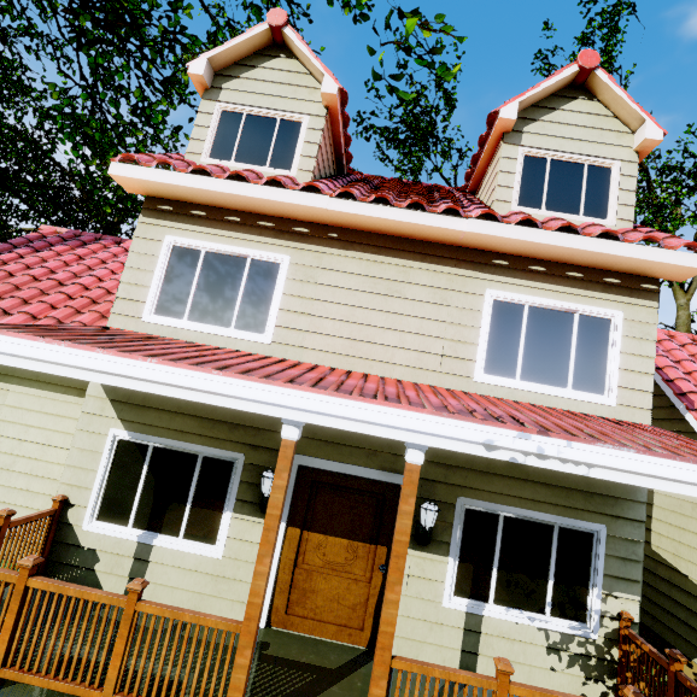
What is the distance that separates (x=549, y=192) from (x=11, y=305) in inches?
377

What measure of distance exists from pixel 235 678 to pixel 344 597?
2077 mm

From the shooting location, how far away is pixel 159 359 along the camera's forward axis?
12.1 feet

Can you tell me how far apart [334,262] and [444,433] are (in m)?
3.41

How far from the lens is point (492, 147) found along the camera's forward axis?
6498 mm

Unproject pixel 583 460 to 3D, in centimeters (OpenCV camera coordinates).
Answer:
(206, 98, 332)

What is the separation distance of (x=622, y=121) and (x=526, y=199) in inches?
80.9

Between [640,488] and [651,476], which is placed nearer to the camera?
[651,476]

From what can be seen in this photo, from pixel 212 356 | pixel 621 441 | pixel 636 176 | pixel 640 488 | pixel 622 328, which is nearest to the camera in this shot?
pixel 621 441

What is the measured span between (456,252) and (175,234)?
4.37 metres

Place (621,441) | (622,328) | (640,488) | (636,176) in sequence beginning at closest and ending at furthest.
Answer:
(621,441)
(640,488)
(622,328)
(636,176)

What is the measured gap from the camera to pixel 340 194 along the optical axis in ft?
19.5

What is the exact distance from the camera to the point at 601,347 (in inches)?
217

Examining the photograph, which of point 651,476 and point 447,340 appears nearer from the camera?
point 651,476

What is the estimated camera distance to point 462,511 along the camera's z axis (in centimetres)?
521

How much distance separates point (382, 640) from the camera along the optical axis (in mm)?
3351

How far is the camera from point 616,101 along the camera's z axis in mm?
5892

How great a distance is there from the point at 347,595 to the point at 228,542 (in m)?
1.76

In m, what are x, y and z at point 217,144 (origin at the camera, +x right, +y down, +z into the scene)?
(-2.14, -3.36, 6.42)

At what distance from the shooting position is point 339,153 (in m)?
7.49

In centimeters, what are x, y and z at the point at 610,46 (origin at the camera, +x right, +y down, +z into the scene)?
(1373, -1579, 1969)

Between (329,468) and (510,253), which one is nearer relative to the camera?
(329,468)

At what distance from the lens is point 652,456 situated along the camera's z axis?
3287 millimetres
